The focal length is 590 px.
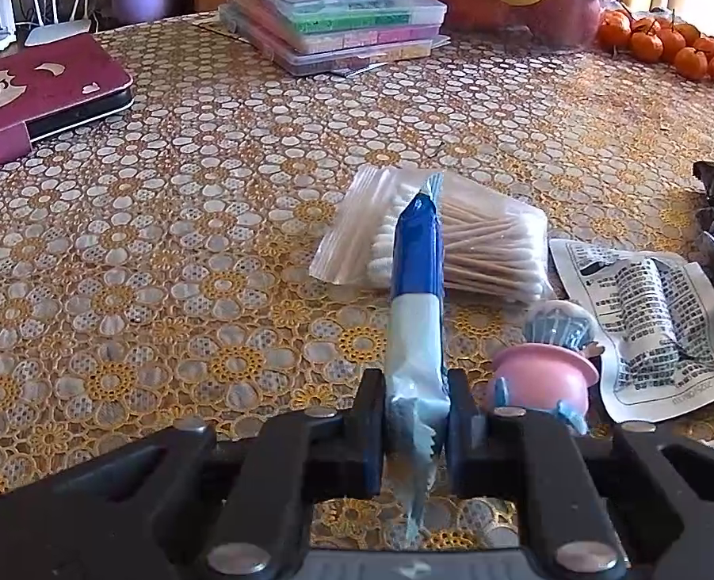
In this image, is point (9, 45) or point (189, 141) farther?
point (9, 45)

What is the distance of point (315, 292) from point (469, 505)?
0.112m

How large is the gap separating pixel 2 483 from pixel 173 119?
0.265 metres

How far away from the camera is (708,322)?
0.213 meters

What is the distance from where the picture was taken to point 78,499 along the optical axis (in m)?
0.069

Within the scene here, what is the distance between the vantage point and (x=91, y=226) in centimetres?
27.9

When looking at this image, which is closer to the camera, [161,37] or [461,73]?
[461,73]

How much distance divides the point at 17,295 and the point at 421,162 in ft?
0.750

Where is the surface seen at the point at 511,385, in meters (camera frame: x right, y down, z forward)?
(0.047, 0.030, 0.179)

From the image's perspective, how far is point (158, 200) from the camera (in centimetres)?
29.8

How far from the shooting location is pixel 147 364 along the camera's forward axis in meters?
0.216

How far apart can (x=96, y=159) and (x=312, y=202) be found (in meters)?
0.143

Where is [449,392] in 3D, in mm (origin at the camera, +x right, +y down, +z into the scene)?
(19, 21, 119)

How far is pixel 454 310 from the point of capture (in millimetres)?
243

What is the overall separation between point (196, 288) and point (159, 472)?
176 millimetres

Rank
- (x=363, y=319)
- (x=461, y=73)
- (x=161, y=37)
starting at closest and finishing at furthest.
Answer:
(x=363, y=319) < (x=461, y=73) < (x=161, y=37)

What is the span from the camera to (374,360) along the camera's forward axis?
223 millimetres

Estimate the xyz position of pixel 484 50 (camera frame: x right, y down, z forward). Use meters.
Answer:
(0.113, -0.215, 0.494)

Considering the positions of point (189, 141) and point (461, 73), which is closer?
point (189, 141)

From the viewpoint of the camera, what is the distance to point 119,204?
29.5 cm

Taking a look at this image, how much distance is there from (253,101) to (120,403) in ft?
0.832

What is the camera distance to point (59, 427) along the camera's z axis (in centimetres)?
19.1

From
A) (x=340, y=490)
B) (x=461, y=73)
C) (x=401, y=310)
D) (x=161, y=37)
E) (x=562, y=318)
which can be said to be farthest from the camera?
(x=161, y=37)
